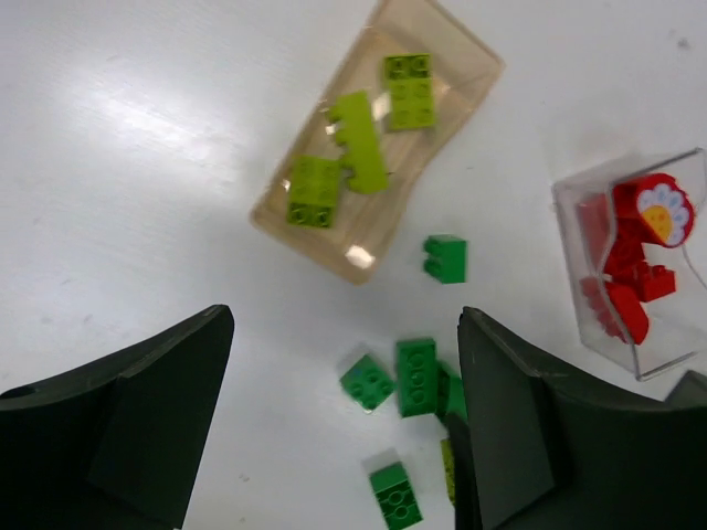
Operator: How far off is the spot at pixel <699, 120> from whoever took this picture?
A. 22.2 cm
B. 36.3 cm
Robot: B. 36.3 cm
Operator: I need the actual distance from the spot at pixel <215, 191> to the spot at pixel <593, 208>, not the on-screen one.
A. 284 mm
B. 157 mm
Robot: A. 284 mm
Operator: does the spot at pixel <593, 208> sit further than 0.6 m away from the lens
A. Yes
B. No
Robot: B. No
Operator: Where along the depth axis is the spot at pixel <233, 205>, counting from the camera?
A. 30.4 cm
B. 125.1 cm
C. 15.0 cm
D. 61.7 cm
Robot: A. 30.4 cm
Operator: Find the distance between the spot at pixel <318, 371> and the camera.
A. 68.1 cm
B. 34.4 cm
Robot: B. 34.4 cm
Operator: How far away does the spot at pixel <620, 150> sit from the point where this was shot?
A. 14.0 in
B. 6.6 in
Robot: A. 14.0 in
